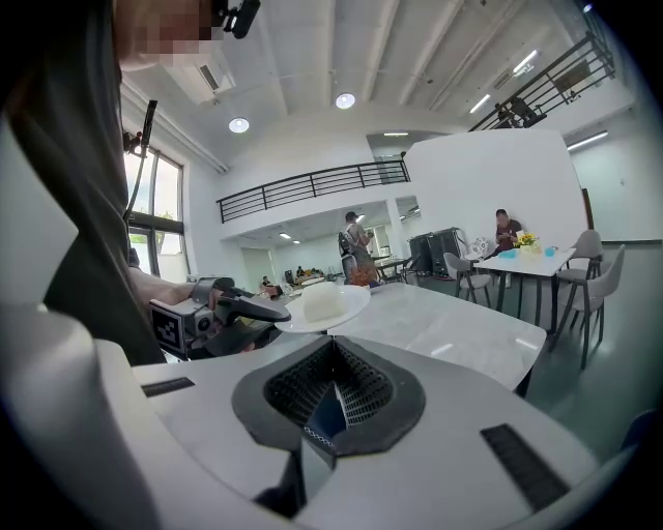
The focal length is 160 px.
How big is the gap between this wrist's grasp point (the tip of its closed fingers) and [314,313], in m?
0.110

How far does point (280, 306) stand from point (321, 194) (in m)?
4.575

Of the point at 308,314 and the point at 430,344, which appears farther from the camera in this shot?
the point at 430,344

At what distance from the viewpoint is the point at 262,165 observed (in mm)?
4193

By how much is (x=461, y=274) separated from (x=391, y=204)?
345.9 centimetres

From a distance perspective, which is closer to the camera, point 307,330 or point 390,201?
point 307,330

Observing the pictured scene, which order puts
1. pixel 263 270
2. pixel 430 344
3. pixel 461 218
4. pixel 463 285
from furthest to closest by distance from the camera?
pixel 263 270
pixel 461 218
pixel 463 285
pixel 430 344

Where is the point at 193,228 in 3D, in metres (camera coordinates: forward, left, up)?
(3.065, 3.464, 0.804)

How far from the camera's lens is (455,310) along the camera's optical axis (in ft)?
1.892

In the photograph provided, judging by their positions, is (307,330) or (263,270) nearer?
(307,330)

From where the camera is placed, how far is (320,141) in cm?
422.7

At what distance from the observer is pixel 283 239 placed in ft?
22.045

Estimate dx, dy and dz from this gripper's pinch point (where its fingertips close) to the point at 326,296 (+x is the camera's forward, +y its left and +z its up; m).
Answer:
(0.111, 0.003, 0.003)

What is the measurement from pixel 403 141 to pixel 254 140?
5.448 m

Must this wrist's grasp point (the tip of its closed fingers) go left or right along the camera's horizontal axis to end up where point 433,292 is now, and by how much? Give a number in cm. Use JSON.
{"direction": "right", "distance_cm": 61.2}

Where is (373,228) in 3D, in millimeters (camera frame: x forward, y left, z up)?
(6849, -1769, 1466)

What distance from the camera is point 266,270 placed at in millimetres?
7144

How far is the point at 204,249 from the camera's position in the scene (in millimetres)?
3398

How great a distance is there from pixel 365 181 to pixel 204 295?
16.459ft

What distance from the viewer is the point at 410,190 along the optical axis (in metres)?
4.368

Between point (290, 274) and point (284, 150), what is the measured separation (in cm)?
518.9

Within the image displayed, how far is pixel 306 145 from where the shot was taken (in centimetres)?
421.4

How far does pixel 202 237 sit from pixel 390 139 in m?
7.036

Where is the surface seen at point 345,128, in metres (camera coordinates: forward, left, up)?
(4.211, -0.373, 4.290)

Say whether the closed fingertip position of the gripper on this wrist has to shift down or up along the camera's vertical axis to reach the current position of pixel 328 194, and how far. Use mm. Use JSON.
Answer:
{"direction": "up", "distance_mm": 1968}

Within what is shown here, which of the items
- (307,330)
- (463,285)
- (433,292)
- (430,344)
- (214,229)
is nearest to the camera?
(307,330)

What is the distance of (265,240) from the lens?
6.469 metres
